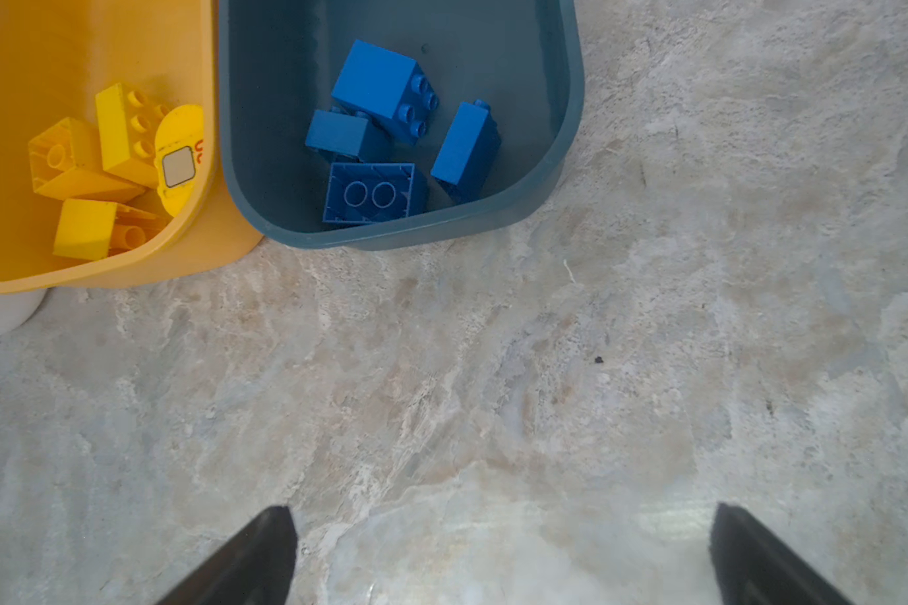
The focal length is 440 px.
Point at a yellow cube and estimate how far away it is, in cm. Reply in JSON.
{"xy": [64, 153], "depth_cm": 24.9}
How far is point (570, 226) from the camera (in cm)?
23.4
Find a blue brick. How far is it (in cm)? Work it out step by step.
Position in the image: (385, 87)
Edge pixels: (374, 118), (404, 56)
Size in the image = √((404 - 374)² + (118 - 56)²) = 69 px
Real size ≈ 3.4 cm
Distance = focal length · real size / size in the image = 440 · 3.4 / 69 = 21.7 cm
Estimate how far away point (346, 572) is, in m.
0.229
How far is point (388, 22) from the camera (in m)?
0.269
